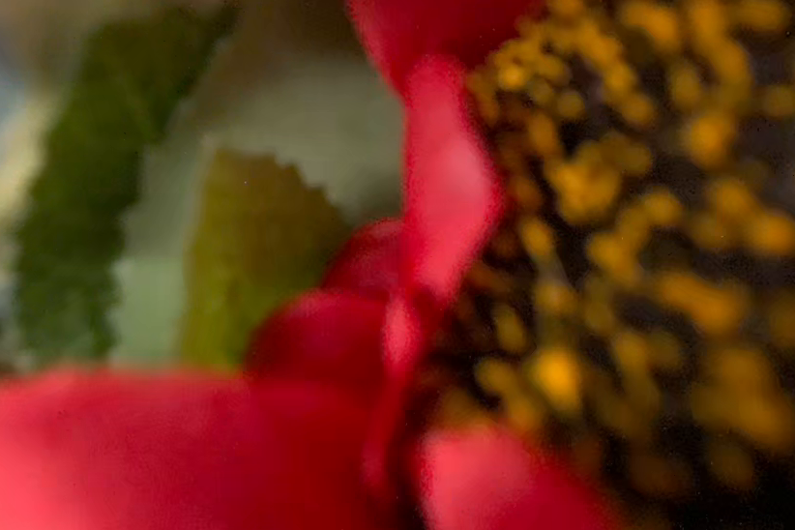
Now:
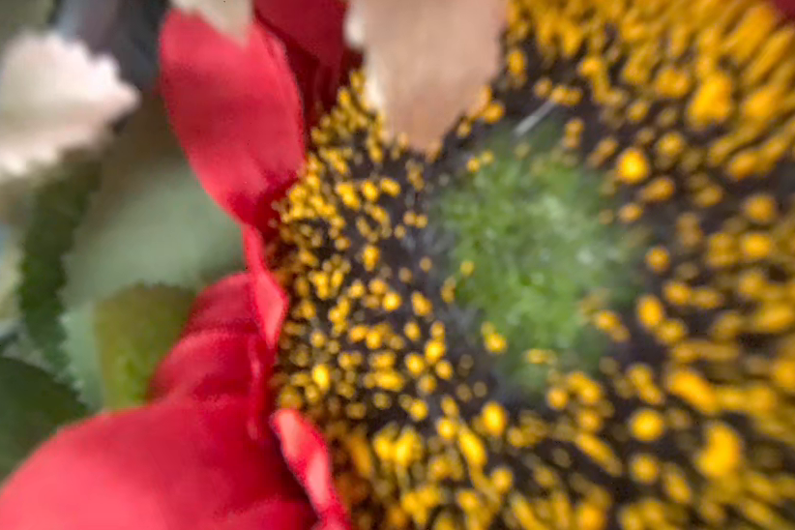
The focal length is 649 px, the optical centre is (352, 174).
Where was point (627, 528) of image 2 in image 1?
moved
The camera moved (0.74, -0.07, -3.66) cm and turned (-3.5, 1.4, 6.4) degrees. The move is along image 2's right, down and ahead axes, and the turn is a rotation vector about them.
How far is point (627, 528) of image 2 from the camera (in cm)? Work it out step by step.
Match in image 1: it moved, so can't triangulate
Depth by eye ~ 6.1 cm
